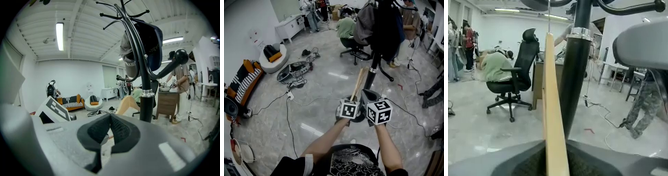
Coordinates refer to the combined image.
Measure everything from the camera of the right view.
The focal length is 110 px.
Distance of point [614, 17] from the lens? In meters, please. 3.42 meters.
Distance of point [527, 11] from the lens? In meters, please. 4.39 meters.
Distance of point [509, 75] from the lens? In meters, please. 1.36 meters.
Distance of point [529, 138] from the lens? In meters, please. 1.14 meters.
